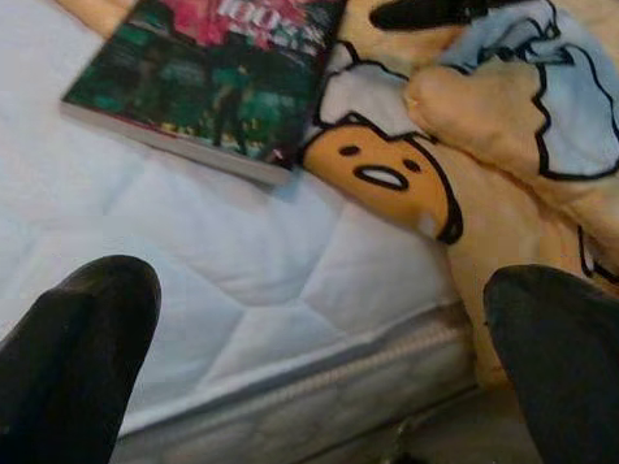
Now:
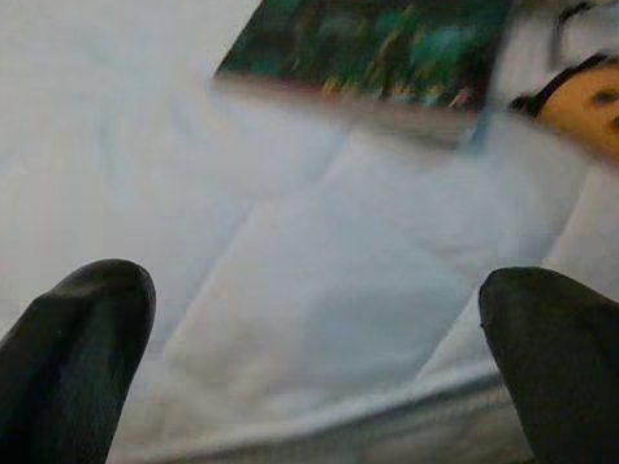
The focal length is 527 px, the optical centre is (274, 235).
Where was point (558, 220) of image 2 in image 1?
[316, 249]
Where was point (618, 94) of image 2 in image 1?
[357, 148]
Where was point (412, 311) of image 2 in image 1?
[192, 330]
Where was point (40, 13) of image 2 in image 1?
out of view
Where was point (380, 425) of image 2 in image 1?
[170, 431]
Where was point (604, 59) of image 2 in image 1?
[353, 120]
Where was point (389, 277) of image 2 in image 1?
[172, 302]
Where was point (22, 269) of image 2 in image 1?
out of view
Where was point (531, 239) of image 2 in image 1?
[293, 266]
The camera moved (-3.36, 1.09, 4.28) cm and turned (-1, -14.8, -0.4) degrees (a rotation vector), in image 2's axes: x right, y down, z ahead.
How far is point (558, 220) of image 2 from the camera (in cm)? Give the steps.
Match in image 1: (316, 249)
Lens distortion: small
Corrected for the turn = (316, 249) rotated by (1, 14.8, 0.4) degrees = (459, 241)
Disparity in x = 459 - 558 = -99 px
Pixels from centre = 459 - 274 = 185 px
Depth = (focal length · move right - pixels from centre · move ahead) / disparity = (527 · (-3.36) - 185 · 4.28) / (-99) = (-1770.72 - 791.8) / (-99) = -2562.52 / (-99) = 25.9 cm
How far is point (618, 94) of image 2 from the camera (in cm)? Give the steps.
Match in image 1: (357, 148)
Lens distortion: small
Corrected for the turn = (357, 148) rotated by (1, 14.8, 0.4) degrees = (507, 132)
Disparity in x = 507 - 618 = -111 px
Pixels from centre = 507 - 274 = 233 px
Depth = (focal length · move right - pixels from centre · move ahead) / disparity = (527 · (-3.36) - 233 · 4.28) / (-111) = (-1770.72 - 997.24) / (-111) = -2767.96 / (-111) = 24.9 cm
